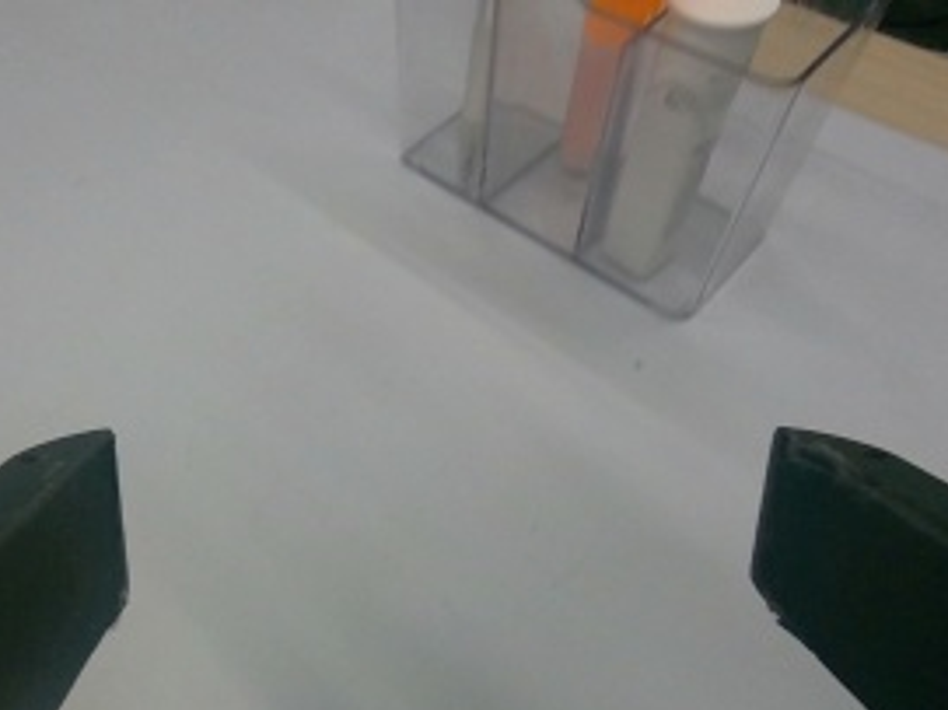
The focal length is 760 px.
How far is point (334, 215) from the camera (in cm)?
28.3
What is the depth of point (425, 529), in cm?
21.3
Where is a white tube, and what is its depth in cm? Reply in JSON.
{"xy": [690, 106], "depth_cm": 19.7}
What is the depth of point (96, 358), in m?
0.250
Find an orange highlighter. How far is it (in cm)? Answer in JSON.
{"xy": [589, 89], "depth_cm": 21.5}
